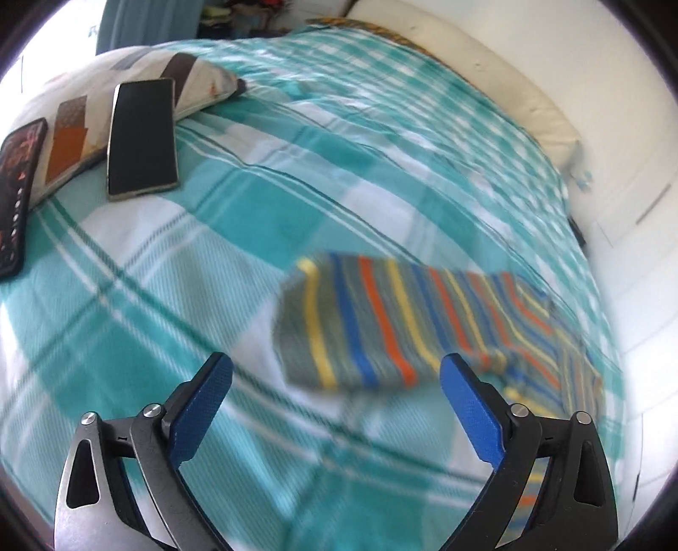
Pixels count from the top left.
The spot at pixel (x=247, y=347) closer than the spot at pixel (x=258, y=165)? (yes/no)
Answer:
yes
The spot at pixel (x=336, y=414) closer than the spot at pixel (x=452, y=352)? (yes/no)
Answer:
yes
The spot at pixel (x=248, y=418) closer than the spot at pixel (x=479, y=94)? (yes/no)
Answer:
yes
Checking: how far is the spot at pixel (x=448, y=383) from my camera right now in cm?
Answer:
10.0 cm
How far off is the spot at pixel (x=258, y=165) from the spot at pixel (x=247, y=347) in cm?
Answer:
18.4 cm
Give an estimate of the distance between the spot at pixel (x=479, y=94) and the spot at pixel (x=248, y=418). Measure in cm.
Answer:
160.3 cm
